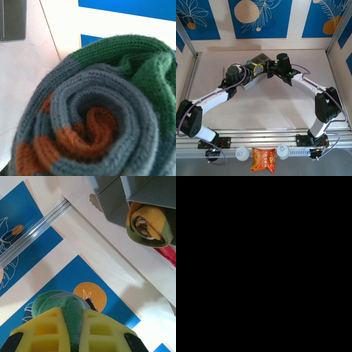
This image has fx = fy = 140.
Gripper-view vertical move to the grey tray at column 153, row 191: Up
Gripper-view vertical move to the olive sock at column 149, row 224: Up
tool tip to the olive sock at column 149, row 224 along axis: 11.4 centimeters
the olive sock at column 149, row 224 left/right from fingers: Right by 9.5 centimeters
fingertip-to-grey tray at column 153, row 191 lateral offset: Right by 10.7 centimeters
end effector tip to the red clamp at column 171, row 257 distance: 32.9 centimeters
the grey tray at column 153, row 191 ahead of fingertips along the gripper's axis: 14.8 centimeters
